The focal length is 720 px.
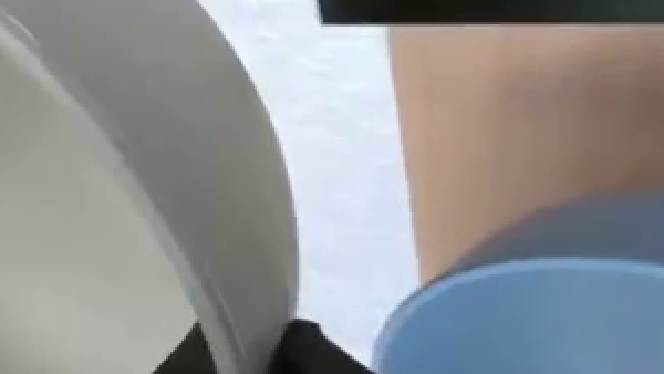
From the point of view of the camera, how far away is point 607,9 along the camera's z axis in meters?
0.170

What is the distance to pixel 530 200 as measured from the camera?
253 millimetres

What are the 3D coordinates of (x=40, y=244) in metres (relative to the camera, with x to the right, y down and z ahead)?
(-0.065, 0.013, 0.152)

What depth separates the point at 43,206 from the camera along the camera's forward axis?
149mm

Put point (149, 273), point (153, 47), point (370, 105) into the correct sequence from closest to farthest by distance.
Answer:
point (153, 47), point (149, 273), point (370, 105)

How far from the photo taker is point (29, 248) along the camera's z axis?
152mm

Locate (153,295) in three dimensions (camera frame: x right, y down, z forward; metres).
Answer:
(-0.037, 0.022, 0.144)

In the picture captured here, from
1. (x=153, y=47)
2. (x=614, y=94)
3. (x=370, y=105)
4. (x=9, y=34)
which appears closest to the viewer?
(x=9, y=34)

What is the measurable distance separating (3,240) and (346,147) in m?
0.359

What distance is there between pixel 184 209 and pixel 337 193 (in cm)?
45.2

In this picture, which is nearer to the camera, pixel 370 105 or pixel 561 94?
pixel 561 94

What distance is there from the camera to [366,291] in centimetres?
56.4

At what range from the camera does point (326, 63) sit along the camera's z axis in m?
0.469

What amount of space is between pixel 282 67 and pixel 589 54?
0.950 feet

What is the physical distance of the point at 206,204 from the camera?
0.265ft

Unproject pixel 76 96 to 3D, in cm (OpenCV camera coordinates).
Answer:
(-2.4, -0.9, 6.6)

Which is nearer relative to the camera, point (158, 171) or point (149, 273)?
point (158, 171)

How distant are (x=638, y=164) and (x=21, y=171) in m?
0.175

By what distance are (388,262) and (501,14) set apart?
37.1cm

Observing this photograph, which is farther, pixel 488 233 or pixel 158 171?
pixel 488 233

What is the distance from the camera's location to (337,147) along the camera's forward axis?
504mm

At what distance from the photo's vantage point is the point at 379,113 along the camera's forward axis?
471 mm

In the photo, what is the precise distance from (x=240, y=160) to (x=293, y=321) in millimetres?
28
